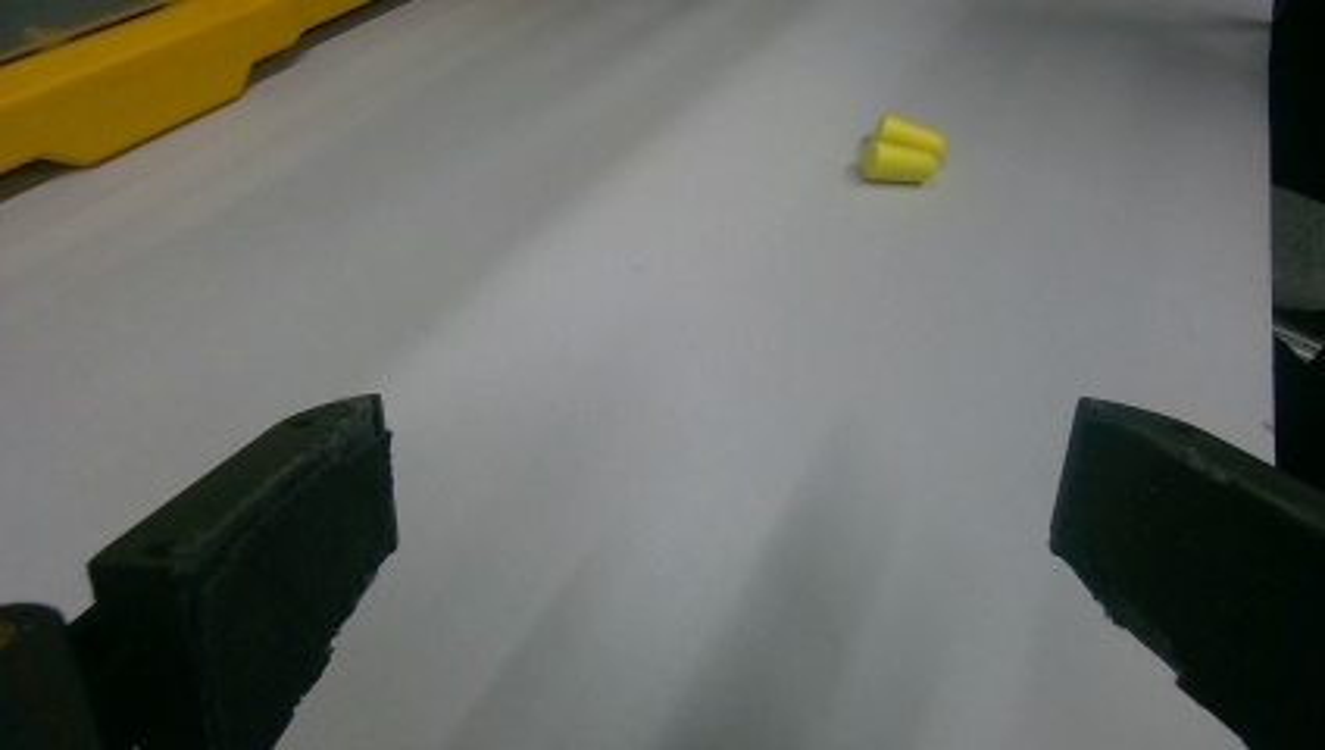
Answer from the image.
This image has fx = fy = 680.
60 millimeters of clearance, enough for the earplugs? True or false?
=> true
